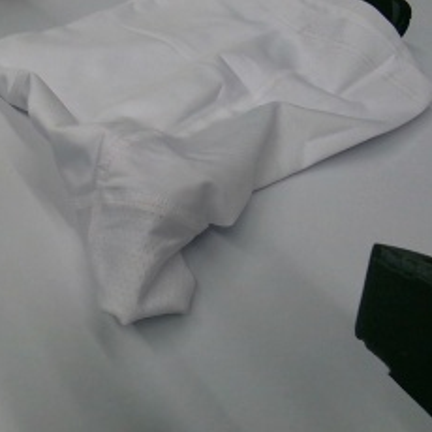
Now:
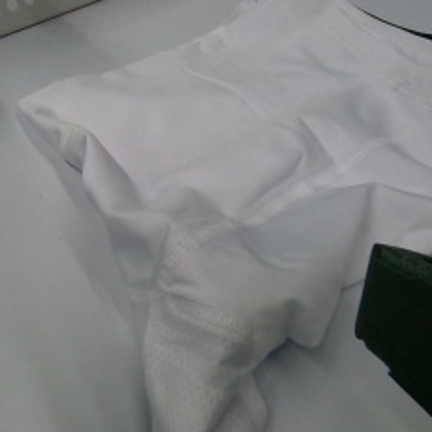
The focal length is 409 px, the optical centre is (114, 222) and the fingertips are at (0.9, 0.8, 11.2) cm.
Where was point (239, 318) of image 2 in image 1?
[164, 196]
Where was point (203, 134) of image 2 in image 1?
[137, 75]
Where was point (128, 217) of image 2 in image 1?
[69, 130]
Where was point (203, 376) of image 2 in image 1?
[136, 245]
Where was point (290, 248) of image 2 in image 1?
[207, 147]
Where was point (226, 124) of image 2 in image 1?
[157, 67]
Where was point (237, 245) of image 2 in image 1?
[163, 145]
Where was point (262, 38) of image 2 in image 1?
out of view
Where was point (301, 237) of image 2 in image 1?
[218, 142]
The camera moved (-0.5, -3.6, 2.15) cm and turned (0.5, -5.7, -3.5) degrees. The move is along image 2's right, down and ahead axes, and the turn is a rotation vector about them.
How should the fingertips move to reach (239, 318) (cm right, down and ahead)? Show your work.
Match in image 1: (164, 196)
Lens distortion: small
With the camera's turn undone = (164, 196) rotated by (-0.5, 5.7, 3.5) degrees = (207, 204)
Disparity in y = 204 - 318 = -114 px
Pixels from centre = 204 - 222 = -18 px
Depth = (focal length · move down - pixels from centre · move ahead) / disparity = (409 · (-3.6) - (-18) · 2.15) / (-114) = (-1472.4 - (-38.7)) / (-114) = -1433.7 / (-114) = 12.6 cm
Right of the camera = (x - centre x) · depth / focal length = (239 - 114) · 12.6 / 409 = 3.9 cm
Down from the camera = (y - centre y) · depth / focal length = (318 - 222) · 12.6 / 409 = 3.0 cm
From the fingertips = (right, down, depth) - fingertips = (3.9, 3.0, 12.6) - (0.9, 0.8, 11.2) = (3.0, 2.2, 1.4) cm
Between the fingers? no
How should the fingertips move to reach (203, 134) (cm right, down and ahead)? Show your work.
Match in image 1: (137, 75)
Lens distortion: small
With the camera's turn undone = (137, 75) rotated by (-0.5, 5.7, 3.5) degrees = (187, 80)
Disparity in y = 80 - 134 = -54 px
Pixels from centre = 80 - 222 = -142 px
Depth = (focal length · move down - pixels from centre · move ahead) / disparity = (409 · (-3.6) - (-142) · 2.15) / (-54) = (-1472.4 - (-305.3)) / (-54) = -1167.1 / (-54) = 21.6 cm
Right of the camera = (x - centre x) · depth / focal length = (203 - 114) · 21.6 / 409 = 4.7 cm
Down from the camera = (y - centre y) · depth / focal length = (134 - 222) · 21.6 / 409 = -4.6 cm
From the fingertips = (right, down, depth) - fingertips = (4.7, -4.6, 21.6) - (0.9, 0.8, 11.2) = (3.8, -5.4, 10.4) cm
Between the fingers? no
